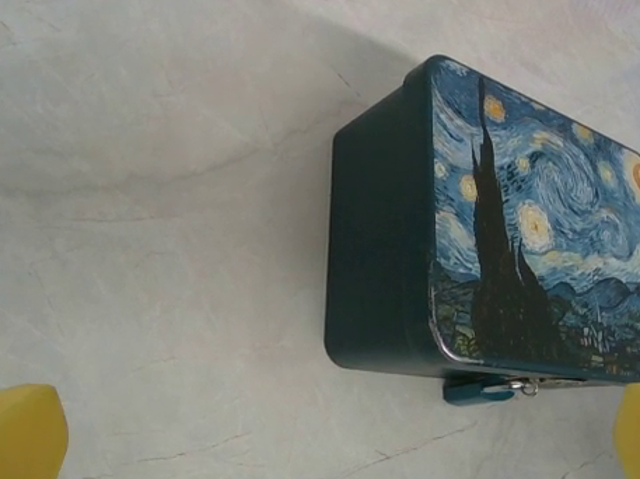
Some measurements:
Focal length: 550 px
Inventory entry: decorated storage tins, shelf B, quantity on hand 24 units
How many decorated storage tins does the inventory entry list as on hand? 24 units
depth of the spot at (605,115) relative to the spot at (164,219), how much more
In mm, please. A rough figure will do. About 229 millimeters
i need the depth for the point at (490,391)
In mm, please. A rough figure will do. About 260 millimeters
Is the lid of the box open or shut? The lid is shut.
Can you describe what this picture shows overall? A dark teal box with a swirling night-sky painting on its lid sits on a pale, marble-like surface with faint veins. The box runs off the right side of the picture. Yellow gripper tips show at the lower left and lower right edges.
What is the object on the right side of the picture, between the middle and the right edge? A decorated tin box
